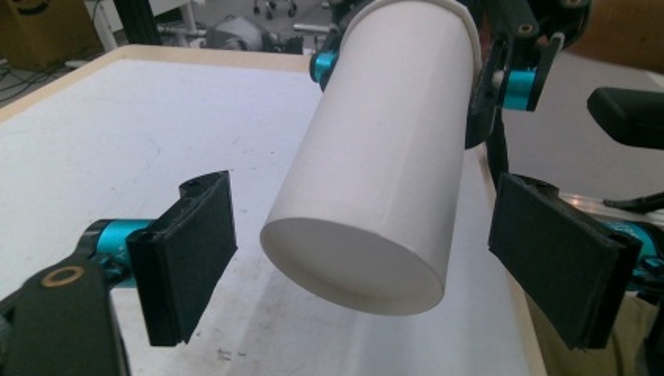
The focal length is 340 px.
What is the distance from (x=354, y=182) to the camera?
0.325 feet

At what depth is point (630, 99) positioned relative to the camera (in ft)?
0.961

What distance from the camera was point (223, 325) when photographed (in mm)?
198

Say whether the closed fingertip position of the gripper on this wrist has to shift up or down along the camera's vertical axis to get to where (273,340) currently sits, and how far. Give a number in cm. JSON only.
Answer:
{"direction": "down", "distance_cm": 7.9}

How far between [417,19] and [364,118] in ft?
0.188

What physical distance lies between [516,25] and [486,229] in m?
0.157

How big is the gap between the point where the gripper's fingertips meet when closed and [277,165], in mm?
209

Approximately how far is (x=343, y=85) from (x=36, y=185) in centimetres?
30.5

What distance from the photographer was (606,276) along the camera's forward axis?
0.191ft

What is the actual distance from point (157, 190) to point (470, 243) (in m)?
0.253

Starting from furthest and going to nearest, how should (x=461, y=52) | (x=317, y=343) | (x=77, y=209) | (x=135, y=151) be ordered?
(x=135, y=151) → (x=77, y=209) → (x=317, y=343) → (x=461, y=52)

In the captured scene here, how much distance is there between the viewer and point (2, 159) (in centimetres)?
31.6

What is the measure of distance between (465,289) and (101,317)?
8.24 inches

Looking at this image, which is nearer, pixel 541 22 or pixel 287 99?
pixel 541 22

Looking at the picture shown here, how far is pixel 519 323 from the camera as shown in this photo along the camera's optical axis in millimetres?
200

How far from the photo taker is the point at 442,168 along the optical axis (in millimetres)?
111

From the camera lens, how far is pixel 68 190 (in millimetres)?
284

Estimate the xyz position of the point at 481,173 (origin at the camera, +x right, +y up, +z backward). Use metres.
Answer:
(0.135, 0.013, -0.307)

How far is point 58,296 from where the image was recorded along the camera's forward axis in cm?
5.7

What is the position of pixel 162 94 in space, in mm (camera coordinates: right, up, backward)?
(-211, 115, -419)

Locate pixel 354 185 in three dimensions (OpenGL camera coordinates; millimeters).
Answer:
(6, 1, -98)

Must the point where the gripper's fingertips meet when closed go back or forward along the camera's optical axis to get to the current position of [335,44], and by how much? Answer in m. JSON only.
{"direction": "forward", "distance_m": 0.060}

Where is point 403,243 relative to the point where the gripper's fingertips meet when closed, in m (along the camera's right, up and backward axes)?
(0.010, -0.008, 0.021)

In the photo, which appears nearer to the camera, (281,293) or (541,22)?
(541,22)

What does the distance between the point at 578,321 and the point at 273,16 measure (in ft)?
10.577

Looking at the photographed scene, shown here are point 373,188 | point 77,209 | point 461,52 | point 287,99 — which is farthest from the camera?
point 287,99

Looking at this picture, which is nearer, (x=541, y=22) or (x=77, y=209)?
(x=541, y=22)
